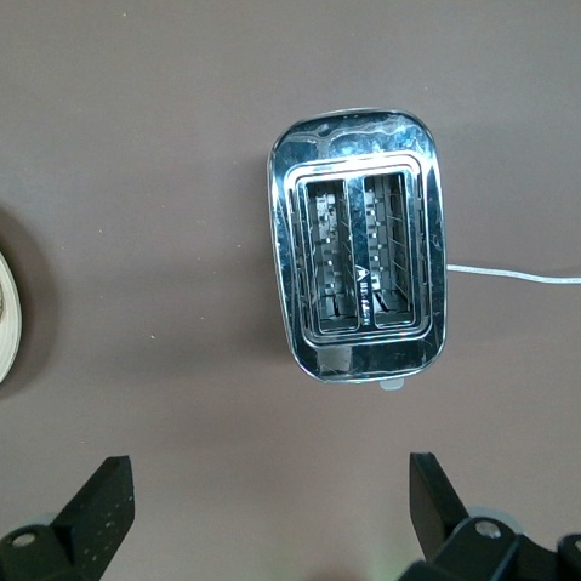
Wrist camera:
Say the move that gets the fingers lined up with the silver two-slot toaster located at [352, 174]. Reply in plain English.
To aim the arm at the silver two-slot toaster, jog it 5.7 cm to the right and 13.3 cm up.
how far till the fingertips are even with the silver two-slot toaster
Reply in plain English.
The remaining forward travel before the fingers are even with the silver two-slot toaster is 26.2 cm.
